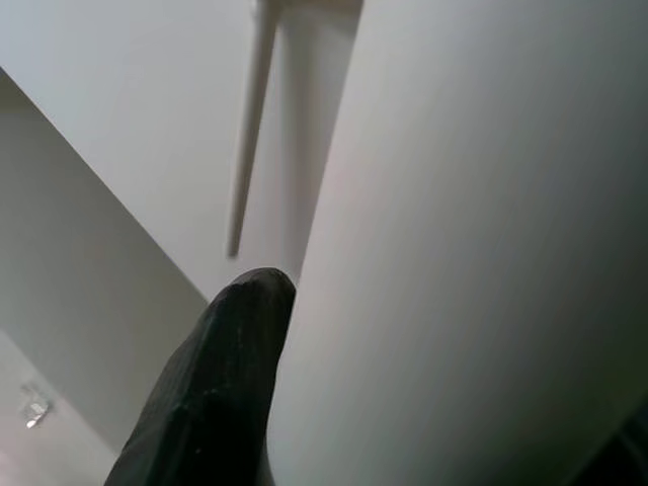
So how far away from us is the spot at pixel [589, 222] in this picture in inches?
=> 2.1 inches
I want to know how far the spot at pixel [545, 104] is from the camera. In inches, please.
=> 2.1 inches
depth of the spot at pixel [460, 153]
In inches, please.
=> 2.2 inches
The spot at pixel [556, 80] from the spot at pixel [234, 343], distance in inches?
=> 2.2 inches
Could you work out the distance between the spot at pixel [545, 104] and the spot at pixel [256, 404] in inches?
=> 2.2 inches
